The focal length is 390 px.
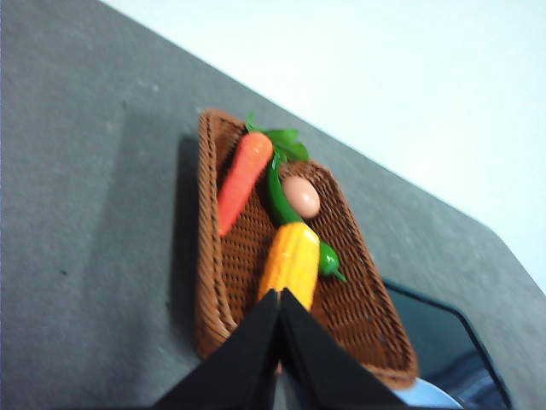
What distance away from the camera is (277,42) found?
71.3cm

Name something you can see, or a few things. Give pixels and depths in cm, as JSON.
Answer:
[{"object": "corn", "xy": [290, 260], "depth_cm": 32.9}, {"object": "green pepper", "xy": [328, 260], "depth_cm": 39.2}, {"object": "egg", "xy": [301, 196], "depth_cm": 45.9}, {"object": "brown wicker basket", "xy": [220, 283], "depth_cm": 24.9}, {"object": "red-orange carrot", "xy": [243, 180], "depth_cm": 38.4}]

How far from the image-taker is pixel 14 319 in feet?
0.740

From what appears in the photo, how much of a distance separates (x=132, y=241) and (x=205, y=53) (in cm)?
49.2

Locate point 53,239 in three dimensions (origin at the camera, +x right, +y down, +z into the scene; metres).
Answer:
(-0.160, 0.024, 0.276)

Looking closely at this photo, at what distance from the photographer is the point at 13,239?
25.8 centimetres

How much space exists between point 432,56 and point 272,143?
51.4 centimetres

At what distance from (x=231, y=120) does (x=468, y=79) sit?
625mm

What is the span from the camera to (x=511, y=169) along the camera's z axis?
1022 mm

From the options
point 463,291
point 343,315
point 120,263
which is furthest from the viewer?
point 463,291

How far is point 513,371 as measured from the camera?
0.573 m

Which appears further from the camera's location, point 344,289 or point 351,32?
point 351,32

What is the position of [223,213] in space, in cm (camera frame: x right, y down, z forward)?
(-5.1, 0.7, 35.6)

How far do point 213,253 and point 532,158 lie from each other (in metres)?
1.030

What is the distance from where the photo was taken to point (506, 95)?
875mm

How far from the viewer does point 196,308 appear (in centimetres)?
25.3

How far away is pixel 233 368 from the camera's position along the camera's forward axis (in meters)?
0.077

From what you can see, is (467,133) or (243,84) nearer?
(243,84)
